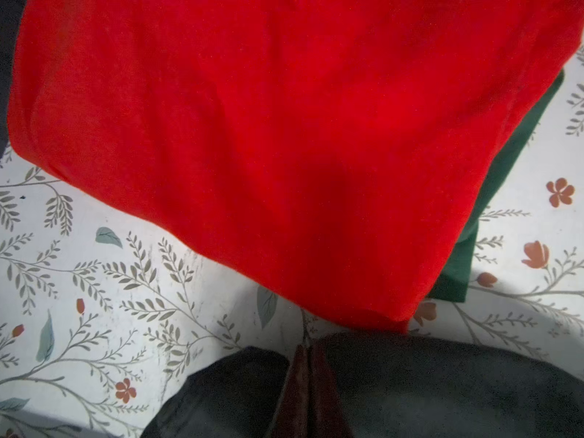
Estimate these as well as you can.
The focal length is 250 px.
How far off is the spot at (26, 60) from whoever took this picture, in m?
0.15 m

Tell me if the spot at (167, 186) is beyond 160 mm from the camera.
No

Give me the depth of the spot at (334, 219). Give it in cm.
11 cm

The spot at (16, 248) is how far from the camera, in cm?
20 cm

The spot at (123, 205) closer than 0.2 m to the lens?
Yes

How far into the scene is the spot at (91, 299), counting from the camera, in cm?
18 cm

